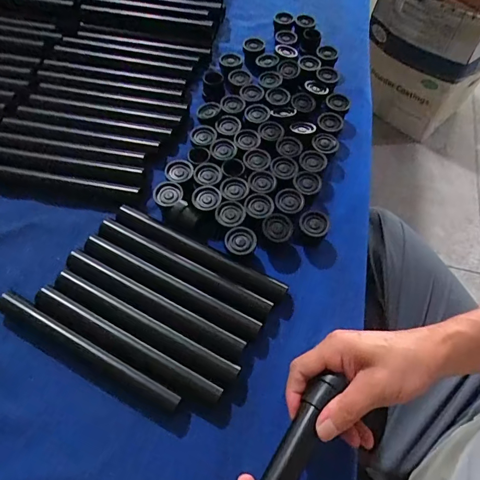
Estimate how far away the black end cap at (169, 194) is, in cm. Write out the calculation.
Edges: (152, 194), (183, 194)
Physical size ≈ 3.7 cm
Size in pixels = 183 - 152 = 31 px
Focal length ≈ 380 px
Depth = focal length × physical size / size in pixels = 380 × 3.7 / 31 = 45.4 cm
